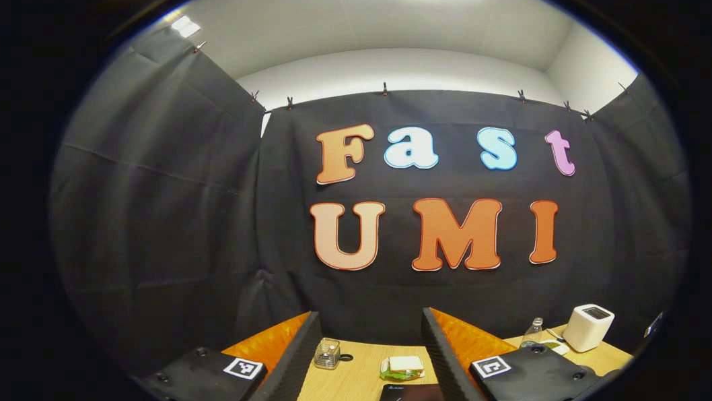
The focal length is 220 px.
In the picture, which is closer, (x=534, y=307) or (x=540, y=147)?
(x=534, y=307)

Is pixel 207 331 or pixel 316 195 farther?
pixel 316 195

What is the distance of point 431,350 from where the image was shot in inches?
3.67

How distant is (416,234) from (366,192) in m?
0.290

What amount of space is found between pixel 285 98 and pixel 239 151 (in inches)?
27.20

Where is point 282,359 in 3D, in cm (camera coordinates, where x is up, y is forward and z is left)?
(-8.5, 7.2, 3.7)

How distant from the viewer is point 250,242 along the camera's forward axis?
848mm

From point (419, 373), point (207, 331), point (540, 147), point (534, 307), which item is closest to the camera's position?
point (419, 373)

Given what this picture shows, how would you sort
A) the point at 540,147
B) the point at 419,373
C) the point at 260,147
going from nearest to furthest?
the point at 419,373 < the point at 540,147 < the point at 260,147

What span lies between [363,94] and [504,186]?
0.922 meters

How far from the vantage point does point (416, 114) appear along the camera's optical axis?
3.137ft

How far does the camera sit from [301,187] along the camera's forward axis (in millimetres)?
1015

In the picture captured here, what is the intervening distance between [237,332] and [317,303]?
39.0 cm

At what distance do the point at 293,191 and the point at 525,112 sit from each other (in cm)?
131.4

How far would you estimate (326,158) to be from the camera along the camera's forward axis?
3.345 feet

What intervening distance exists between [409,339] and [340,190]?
30.67 inches

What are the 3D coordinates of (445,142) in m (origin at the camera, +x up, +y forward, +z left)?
(0.299, 0.867, -0.394)

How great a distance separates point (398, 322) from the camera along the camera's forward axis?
27.84 inches

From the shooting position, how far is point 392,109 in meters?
1.006

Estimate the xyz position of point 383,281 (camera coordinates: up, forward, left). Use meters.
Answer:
(-0.354, 0.773, -0.104)

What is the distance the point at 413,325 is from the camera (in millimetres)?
686

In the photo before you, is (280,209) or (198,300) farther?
(280,209)

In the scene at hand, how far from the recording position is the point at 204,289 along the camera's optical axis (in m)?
0.538
